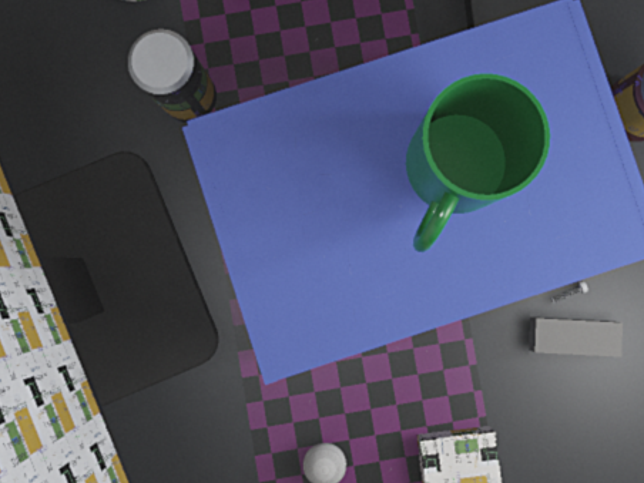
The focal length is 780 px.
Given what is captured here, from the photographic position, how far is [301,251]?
1.823 feet

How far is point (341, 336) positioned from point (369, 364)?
0.693 ft

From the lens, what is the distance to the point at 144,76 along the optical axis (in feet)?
2.079

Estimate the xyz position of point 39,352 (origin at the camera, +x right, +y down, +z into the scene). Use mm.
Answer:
(-193, 76, 539)

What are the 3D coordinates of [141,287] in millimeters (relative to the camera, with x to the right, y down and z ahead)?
(-172, 43, 752)

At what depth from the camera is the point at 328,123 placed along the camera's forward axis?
0.559m

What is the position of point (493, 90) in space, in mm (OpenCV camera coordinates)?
(104, -91, 471)

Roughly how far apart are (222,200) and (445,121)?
167 millimetres

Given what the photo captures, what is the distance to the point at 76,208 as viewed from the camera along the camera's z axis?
756 mm

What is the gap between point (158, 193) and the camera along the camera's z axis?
757mm

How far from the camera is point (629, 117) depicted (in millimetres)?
702

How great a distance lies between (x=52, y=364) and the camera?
55.2cm

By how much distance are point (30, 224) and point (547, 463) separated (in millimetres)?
546

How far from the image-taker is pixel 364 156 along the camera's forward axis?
1.829 feet

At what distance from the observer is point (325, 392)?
755 mm
